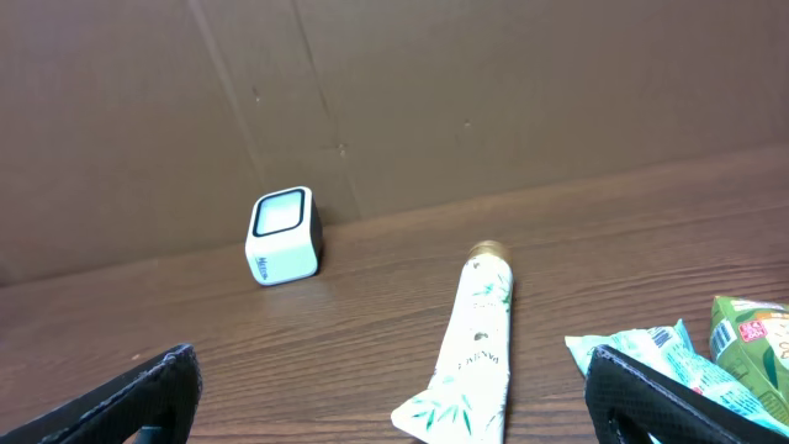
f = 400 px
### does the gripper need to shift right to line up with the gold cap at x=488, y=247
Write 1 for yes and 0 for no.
1

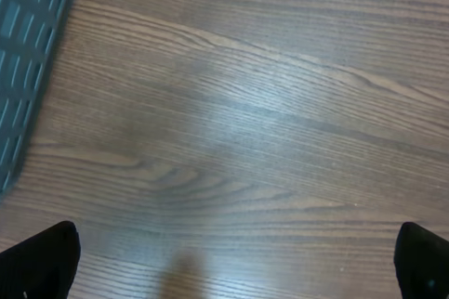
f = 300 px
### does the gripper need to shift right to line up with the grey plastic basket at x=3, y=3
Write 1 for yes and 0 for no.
0

